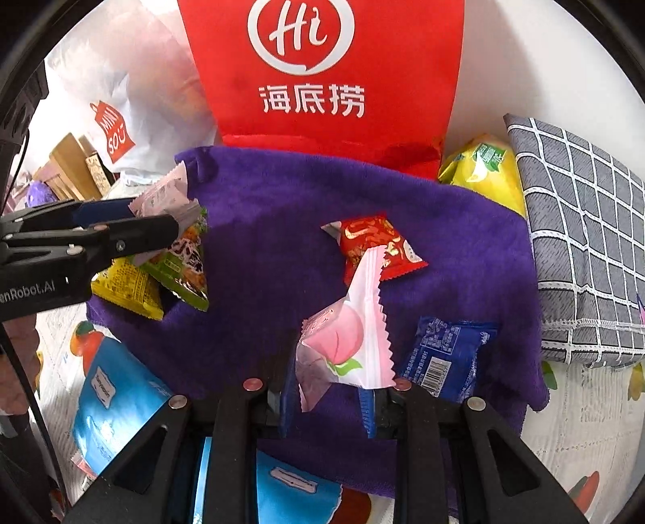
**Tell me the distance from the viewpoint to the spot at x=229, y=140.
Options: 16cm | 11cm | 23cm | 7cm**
23cm

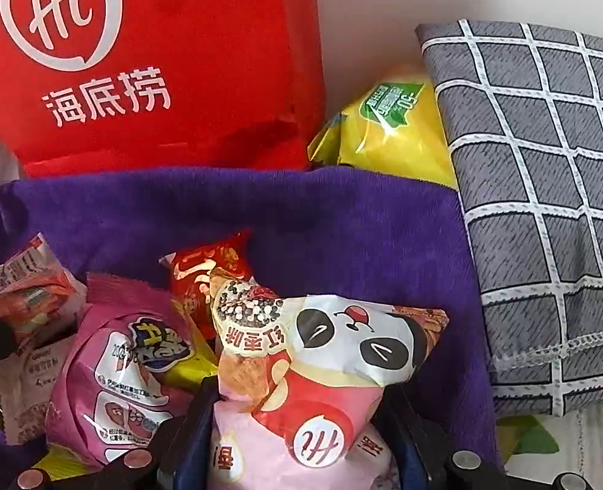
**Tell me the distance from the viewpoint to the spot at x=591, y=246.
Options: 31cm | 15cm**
15cm

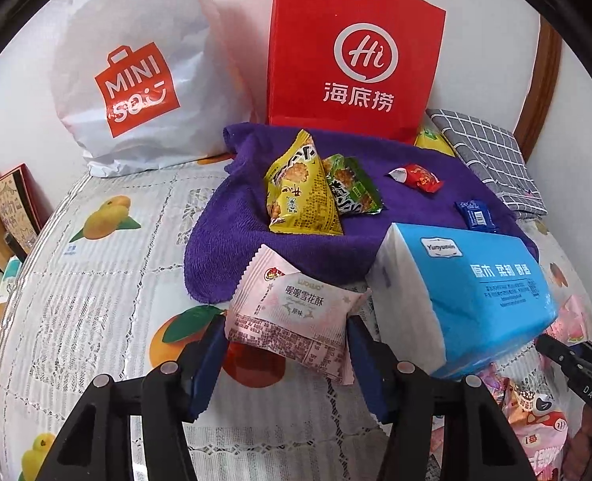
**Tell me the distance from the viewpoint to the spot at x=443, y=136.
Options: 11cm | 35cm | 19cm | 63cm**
35cm

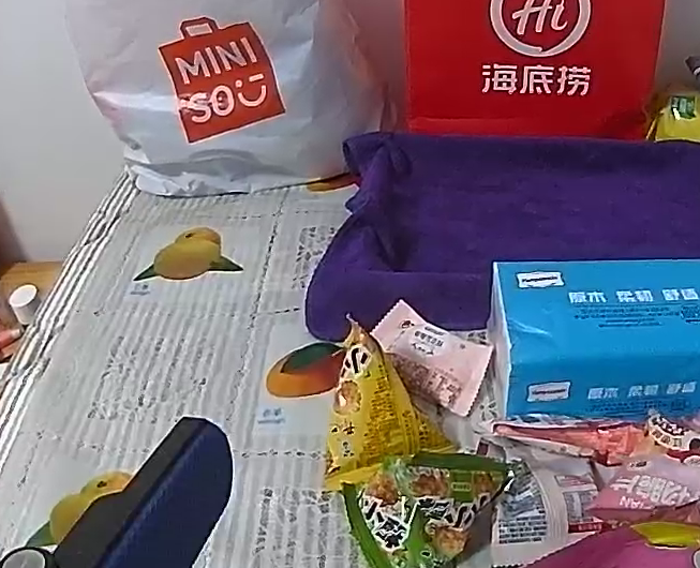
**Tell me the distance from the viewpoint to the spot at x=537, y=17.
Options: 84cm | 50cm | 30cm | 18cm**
50cm

